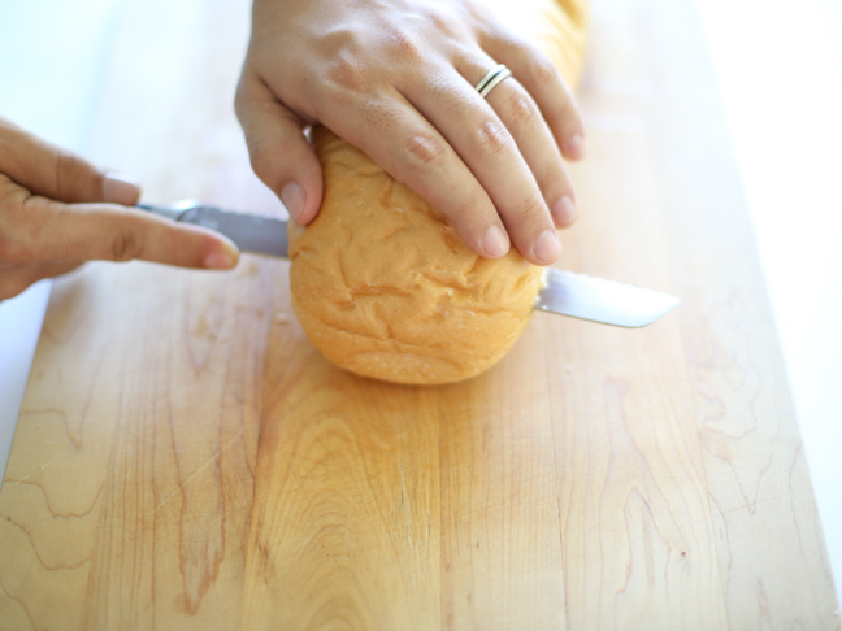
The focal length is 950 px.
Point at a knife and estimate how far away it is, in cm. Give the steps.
Position in the image: (551, 297)
Edges: (138, 204), (664, 313)
Apparent size = sqrt((664 - 138)^2 + (313 - 204)^2) = 537 px
Real size: about 24.0 cm
Depth = focal length * real size / apparent size = 950 * 24.0 / 537 = 42.5 cm
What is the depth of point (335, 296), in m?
0.39
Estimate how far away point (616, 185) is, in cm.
50.8
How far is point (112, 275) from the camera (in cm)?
47.1
